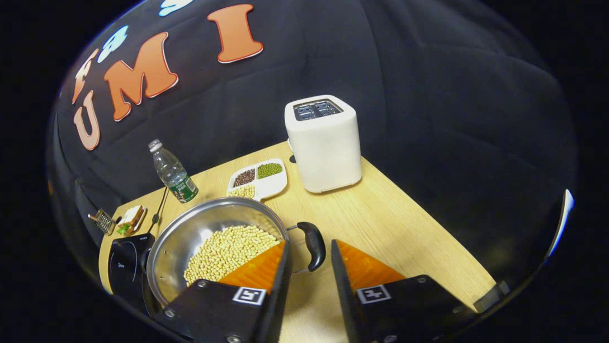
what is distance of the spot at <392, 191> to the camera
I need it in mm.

290 mm

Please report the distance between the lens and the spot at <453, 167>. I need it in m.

0.464 m

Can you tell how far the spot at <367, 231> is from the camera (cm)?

24.0 cm

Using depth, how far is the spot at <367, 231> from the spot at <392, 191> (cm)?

10.0 cm

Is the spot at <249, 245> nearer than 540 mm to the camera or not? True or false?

true

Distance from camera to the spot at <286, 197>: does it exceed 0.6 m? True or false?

false

